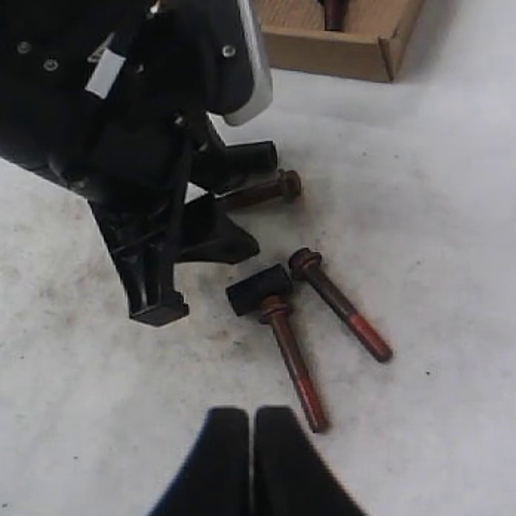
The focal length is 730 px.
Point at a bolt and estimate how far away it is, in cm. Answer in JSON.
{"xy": [306, 261], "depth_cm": 38.9}
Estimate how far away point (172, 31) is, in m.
0.288
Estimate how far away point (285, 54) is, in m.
0.444
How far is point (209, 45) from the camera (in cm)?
28.7
